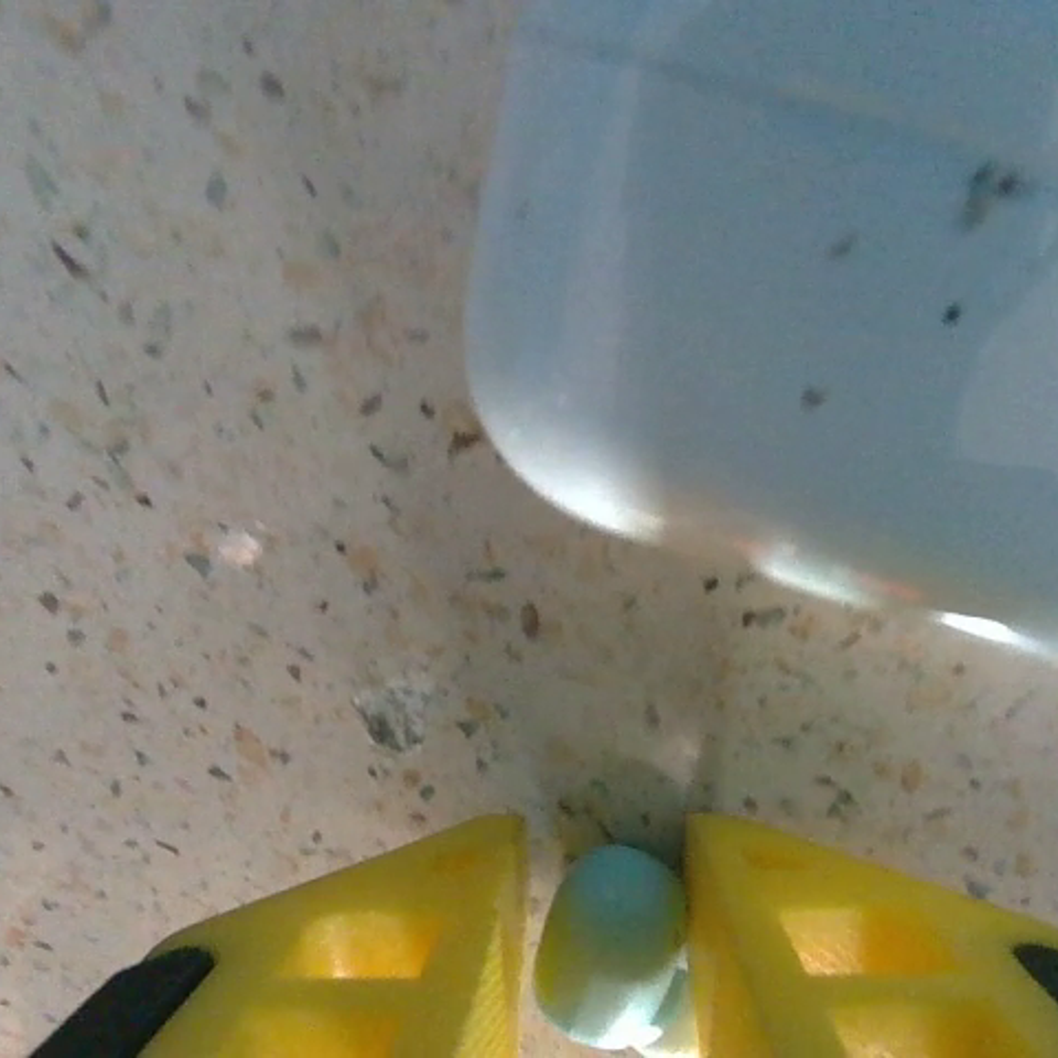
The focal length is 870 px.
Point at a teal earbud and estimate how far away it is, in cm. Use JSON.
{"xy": [613, 953], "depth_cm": 8.4}
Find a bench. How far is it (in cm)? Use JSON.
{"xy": [170, 441], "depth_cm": 8.4}
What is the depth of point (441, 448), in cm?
8.0
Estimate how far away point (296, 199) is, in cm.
7.3
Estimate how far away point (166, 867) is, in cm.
10.7
